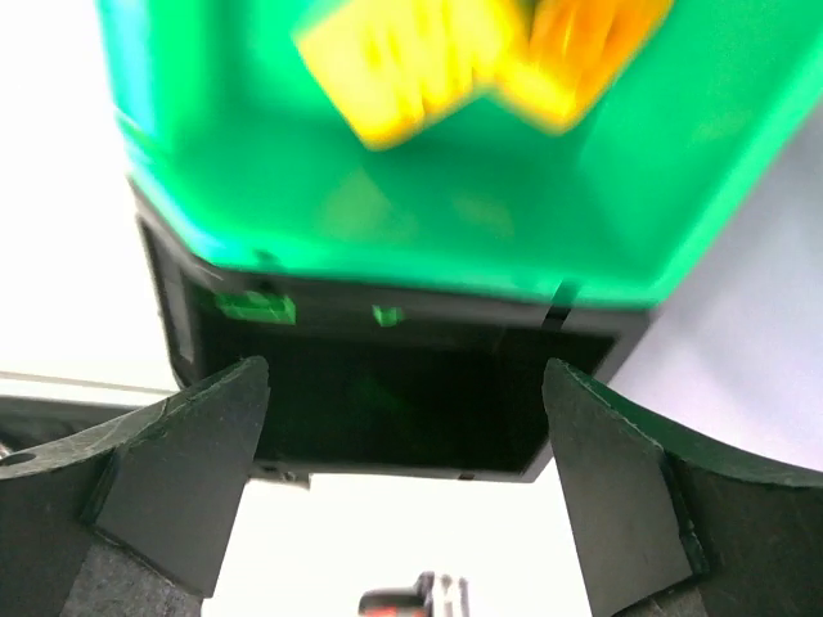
[request] What is the Euclidean distance from the gripper fingertips to the dark bin located at (386, 399)?
[A] 5.4 cm [B] 11.0 cm
[reply] [B] 11.0 cm
[request] Along the gripper's forward direction, how far do the fingertips have left to the green bin located at (425, 219)?
[A] 2.4 cm [B] 4.0 cm
[reply] [B] 4.0 cm
[request] How far laterally do the gripper fingers have to travel to be aligned with the green bin located at (425, 219)?
[reply] 0.6 cm right.
